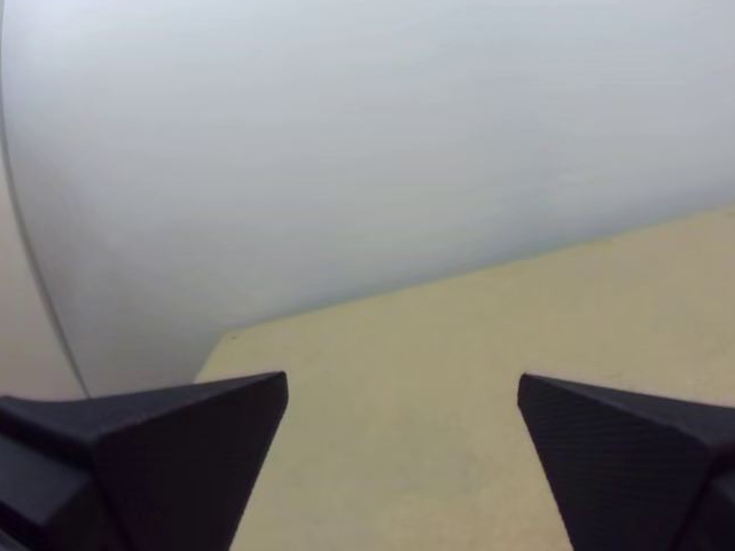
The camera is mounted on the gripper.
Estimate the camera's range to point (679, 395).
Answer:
20.6 cm
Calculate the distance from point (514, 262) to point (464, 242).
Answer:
11.0 cm
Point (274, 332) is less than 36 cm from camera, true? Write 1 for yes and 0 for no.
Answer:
0
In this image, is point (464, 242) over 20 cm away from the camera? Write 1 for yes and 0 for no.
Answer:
1
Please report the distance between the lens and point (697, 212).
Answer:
51.3 cm
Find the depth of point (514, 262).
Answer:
49.8 cm
